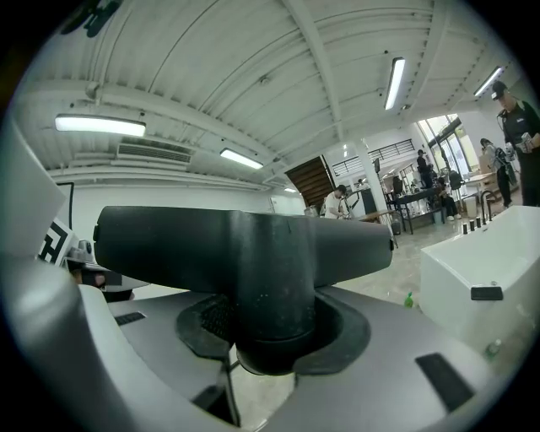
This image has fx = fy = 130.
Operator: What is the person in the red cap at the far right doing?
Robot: The cap worn by the person at the far right is black, not red, and they are standing with their hands in front of them.
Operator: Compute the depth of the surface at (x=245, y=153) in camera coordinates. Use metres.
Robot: 2.7 metres.
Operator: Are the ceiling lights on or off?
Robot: The ceiling lights are on.
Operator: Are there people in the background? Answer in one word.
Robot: Yes
